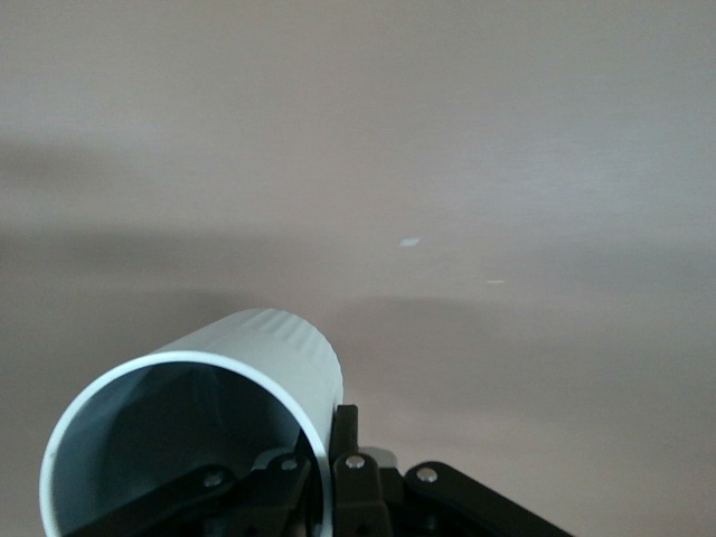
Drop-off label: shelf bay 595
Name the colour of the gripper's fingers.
Black
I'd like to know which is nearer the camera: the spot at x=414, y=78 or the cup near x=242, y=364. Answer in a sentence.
It looks like the cup near x=242, y=364 is nearer.
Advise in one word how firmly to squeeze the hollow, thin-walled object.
Gently
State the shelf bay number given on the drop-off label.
The drop-off label gives shelf bay 595.
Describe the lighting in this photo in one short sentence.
The lighting is dim, with soft shadows across the surface.
